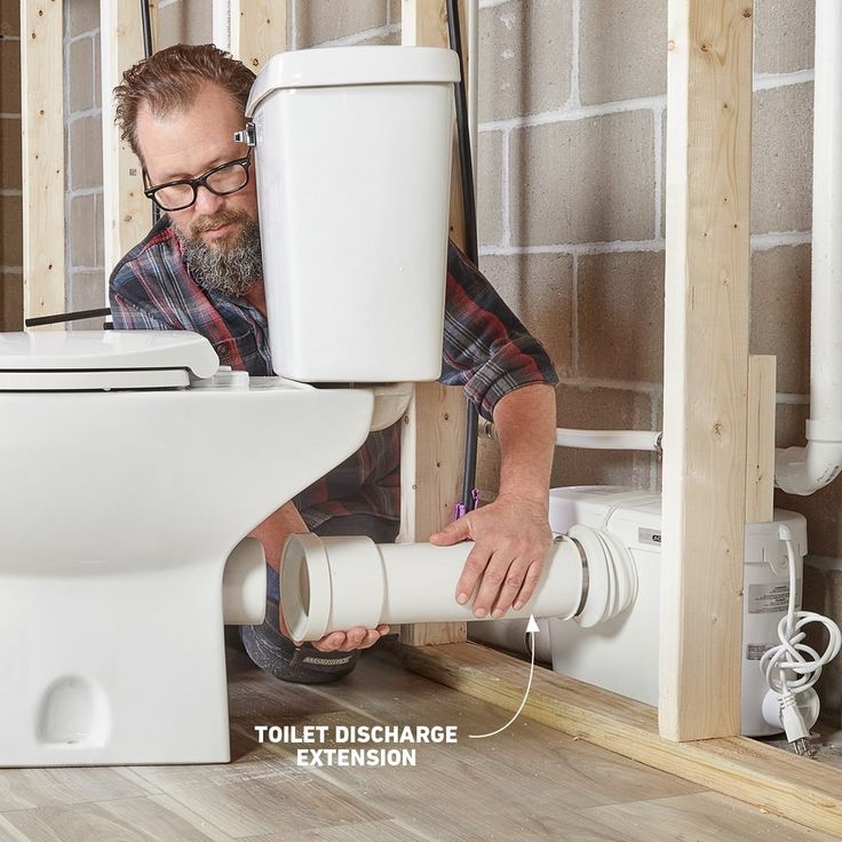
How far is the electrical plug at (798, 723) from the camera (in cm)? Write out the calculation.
Endpoints: (810, 687), (810, 755)
True size ≈ 8.1 cm
Size in pixels = 755 − 687 = 68 px
Focal length ≈ 2770 px
Distance from the camera = focal length × true size ÷ size in pixels = 2770 × 8.1 ÷ 68 = 330.0 cm
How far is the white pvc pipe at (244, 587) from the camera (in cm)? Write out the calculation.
Endpoints: (244, 538), (244, 625)
True size ≈ 10.2 cm
Size in pixels = 625 − 538 = 87 px
Distance from the camera = focal length × true size ÷ size in pixels = 2770 × 10.2 ÷ 87 = 324.8 cm
